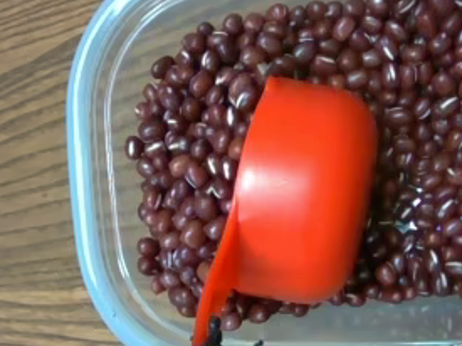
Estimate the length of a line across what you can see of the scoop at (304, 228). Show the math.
Physical size ≈ 3.3 cm
Endpoints: (233, 208), (359, 244)
Size in pixels = √((359 - 233)² + (244 - 208)²) = 131 px
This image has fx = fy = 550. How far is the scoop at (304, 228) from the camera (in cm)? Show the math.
Distance = focal length · physical size / size in pixels = 550 · 3.3 / 131 = 13.9 cm
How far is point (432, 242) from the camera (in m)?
0.14
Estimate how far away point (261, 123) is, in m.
0.13
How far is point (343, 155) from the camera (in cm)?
12.9
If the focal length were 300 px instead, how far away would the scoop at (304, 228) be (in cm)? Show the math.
Distance = focal length · physical size / size in pixels = 300 · 3.3 / 131 = 7.6 cm
